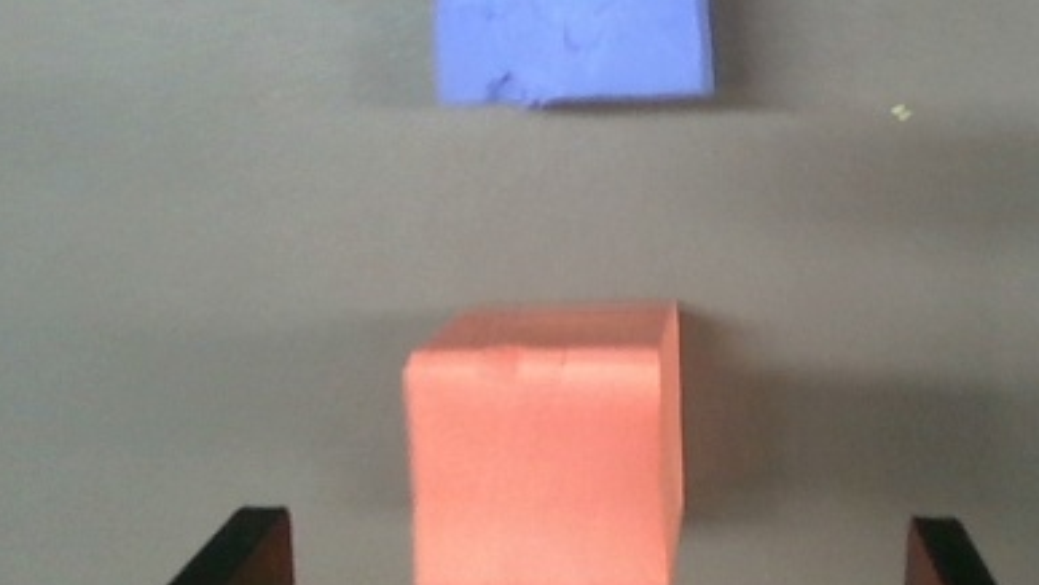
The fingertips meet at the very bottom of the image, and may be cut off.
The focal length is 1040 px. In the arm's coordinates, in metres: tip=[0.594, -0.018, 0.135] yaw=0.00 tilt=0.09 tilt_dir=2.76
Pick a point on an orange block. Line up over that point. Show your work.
Orange block: at (540, 409)
Where the gripper would land: (650, 428)
Gap right in the image ≈ -0.025 m
Gap up in the image ≈ 0.005 m
Image right, in the arm's axes = (cos(yaw), sin(yaw)) = (cos(0.00), sin(0.00)) = (1.000, 0.000)
Image up, in the arm's axes = (-sin(yaw), cos(yaw)) = (0.000, 1.000)
Move = gap right × image right + gap up × image up = -0.025 × (1.000, 0.000) + 0.005 × (0.000, 1.000) = (-0.025, 0.005) m
Goal = tip + move = (0.594, -0.018) + (-0.025, 0.005) = (0.569, -0.013) m
Distance to move = √((-0.025)² + 0.005²) = 0.025 m
Lined up to begin with (within 0.02 m)? 0.025 ≥ 0.02, so no
